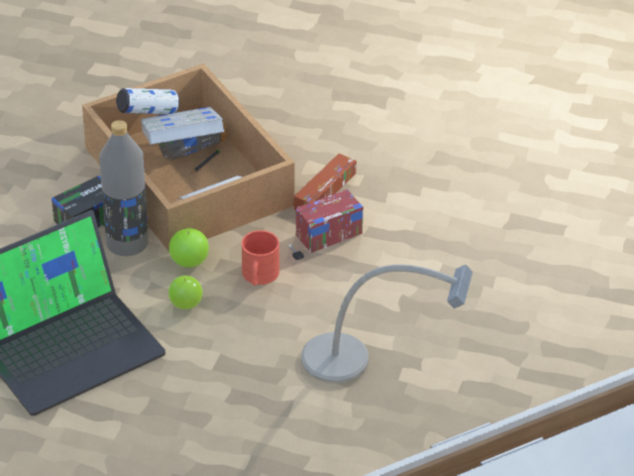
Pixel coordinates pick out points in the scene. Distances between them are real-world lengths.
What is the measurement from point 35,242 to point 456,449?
108.6cm

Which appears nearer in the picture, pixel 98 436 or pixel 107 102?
pixel 98 436

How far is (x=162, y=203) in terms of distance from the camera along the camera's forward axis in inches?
156.56

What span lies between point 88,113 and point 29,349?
62.6cm

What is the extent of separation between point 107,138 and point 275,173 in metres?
0.38

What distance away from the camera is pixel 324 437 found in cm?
366.4

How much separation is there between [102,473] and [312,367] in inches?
18.36

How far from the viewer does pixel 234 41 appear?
15.095ft

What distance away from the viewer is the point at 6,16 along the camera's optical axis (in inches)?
183.64

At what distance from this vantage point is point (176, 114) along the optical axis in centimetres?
423.3

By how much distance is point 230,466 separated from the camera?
3607mm

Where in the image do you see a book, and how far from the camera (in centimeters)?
(181, 125), 404.5 centimeters

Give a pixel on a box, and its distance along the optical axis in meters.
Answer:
(327,180), 4.163 meters

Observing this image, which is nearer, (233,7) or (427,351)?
(427,351)

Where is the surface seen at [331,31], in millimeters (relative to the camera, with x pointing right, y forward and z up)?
(34, 4636, 492)

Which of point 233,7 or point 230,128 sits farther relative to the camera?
point 233,7

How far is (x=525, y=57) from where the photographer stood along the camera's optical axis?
4.57 m

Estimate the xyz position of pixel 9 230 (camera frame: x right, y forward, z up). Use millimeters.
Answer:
(-646, 4090, 16)

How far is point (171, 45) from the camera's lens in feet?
15.05
